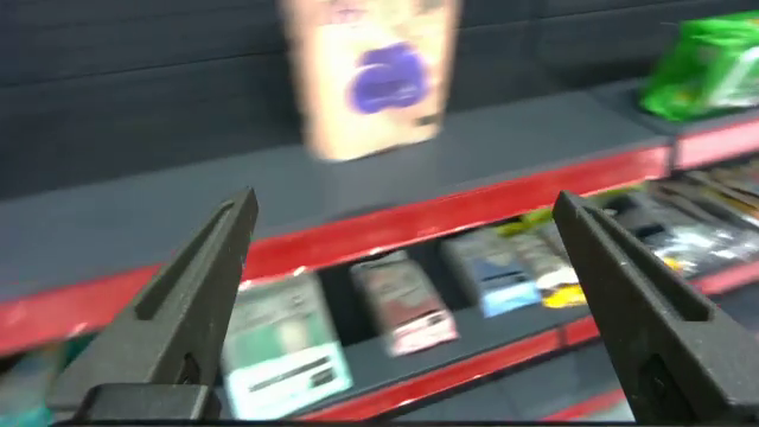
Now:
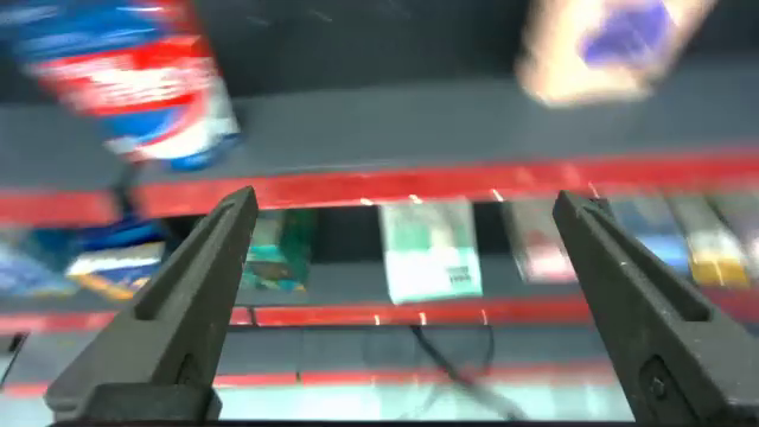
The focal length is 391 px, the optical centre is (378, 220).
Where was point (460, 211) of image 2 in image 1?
[308, 295]
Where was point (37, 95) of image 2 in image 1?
out of view
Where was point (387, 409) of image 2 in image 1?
out of view
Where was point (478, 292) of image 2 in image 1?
[347, 388]
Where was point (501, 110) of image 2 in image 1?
[289, 171]
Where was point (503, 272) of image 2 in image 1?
[371, 356]
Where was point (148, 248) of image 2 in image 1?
out of view
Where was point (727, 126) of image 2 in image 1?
[504, 151]
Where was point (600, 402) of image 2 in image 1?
out of view
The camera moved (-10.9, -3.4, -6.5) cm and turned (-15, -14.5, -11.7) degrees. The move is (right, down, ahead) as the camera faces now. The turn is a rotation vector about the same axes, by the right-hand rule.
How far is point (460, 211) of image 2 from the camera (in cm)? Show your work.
Same point in image 1: (308, 295)
Lens distortion: small
Without the rotation = (308, 295) rotated by (15, 14.5, 11.7) degrees = (405, 186)
Parallax in x = 405 - 460 = -55 px
Pixels from centre = 405 - 378 = 27 px
Depth = (focal length · move right - pixels from centre · move ahead) / parallax = (391 · (-10.9) - 27 · (-6.5)) / (-55) = (-4261.9 - (-175.5)) / (-55) = -4086.4 / (-55) = 74.3 cm
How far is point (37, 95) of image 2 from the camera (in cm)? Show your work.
Same point in image 1: out of view, so can't triangulate
Depth by eye ≈ 55.6 cm
